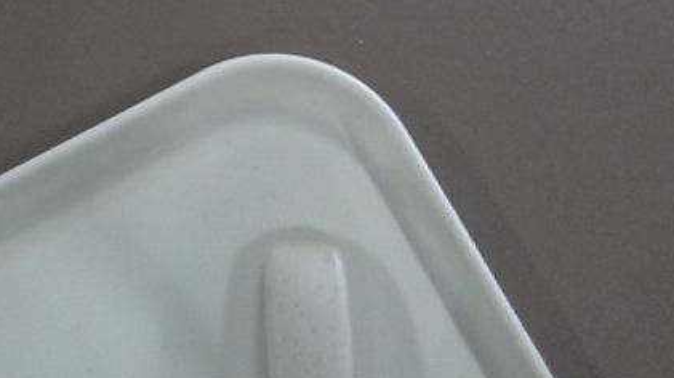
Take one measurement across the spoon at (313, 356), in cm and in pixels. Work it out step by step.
Actual size ≈ 1.9 cm
Edge pixels: (265, 359), (353, 355)
Size in pixels = √((353 − 265)² + (359 − 355)²) = 88 px
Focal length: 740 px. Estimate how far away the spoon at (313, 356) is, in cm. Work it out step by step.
Depth = focal length × actual size / size in pixels = 740 × 1.9 / 88 = 16.0 cm
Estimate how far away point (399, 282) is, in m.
0.172
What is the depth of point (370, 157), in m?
0.176
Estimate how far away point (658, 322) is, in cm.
17.4
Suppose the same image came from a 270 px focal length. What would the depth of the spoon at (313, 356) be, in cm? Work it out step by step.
Depth = focal length × actual size / size in pixels = 270 × 1.9 / 88 = 5.8 cm
